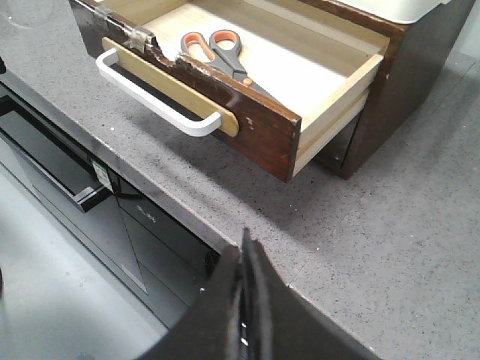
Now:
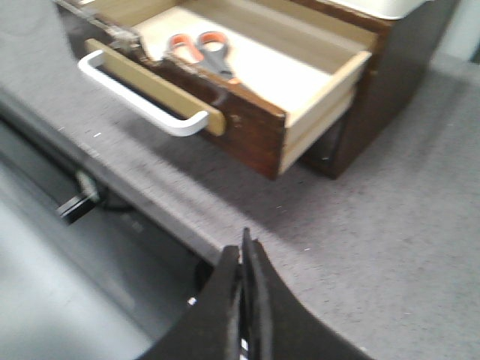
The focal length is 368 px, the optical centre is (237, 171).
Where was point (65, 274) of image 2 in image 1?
[79, 260]
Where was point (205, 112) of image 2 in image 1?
[219, 114]
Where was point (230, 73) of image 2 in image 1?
[242, 72]
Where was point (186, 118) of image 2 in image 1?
[200, 119]
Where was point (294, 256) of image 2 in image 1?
[304, 256]
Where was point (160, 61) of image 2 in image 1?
[174, 62]
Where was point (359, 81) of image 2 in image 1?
[371, 84]
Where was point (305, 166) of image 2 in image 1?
[317, 165]
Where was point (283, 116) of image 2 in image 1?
[297, 121]
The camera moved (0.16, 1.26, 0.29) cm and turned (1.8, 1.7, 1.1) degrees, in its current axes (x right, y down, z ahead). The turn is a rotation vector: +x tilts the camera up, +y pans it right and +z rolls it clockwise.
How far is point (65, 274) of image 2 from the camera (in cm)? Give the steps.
Same point in image 1: (79, 260)
Lens distortion: small
Corrected for the turn = (79, 260) rotated by (-1.8, -1.7, -1.1) degrees = (66, 277)
Shift in y = 277 - 274 = 3 px, too small to triangulate
Depth by eye ~ 129.6 cm
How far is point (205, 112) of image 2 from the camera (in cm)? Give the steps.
Same point in image 1: (219, 114)
Lens distortion: small
Corrected for the turn = (219, 114) rotated by (-1.8, -1.7, -1.1) degrees = (207, 126)
Shift in y = 126 - 112 = 14 px
Pixels from centre = 126 - 171 = -45 px
Depth = (focal length * move down - pixels from centre * move ahead) / shift = (368 * 1.26 - (-45) * 0.29) / 14 = (463.68 - (-13.05)) / 14 = 476.73 / 14 = 34.1 cm
